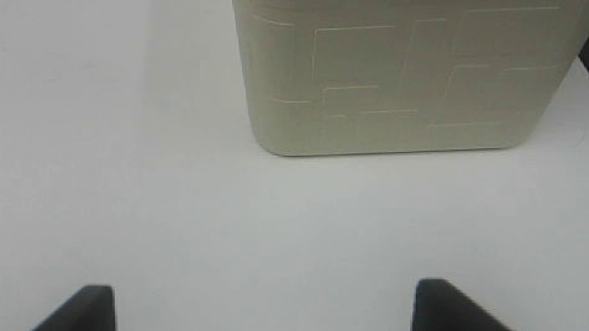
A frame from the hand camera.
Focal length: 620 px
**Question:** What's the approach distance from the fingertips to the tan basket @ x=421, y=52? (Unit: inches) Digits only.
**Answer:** 11.0

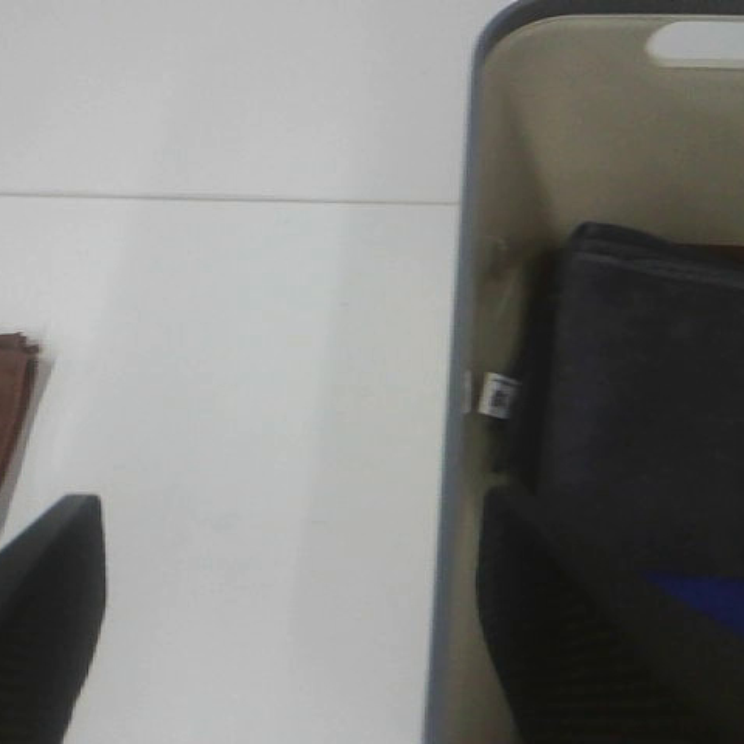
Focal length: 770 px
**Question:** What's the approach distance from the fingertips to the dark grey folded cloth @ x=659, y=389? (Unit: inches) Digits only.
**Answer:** 11.3

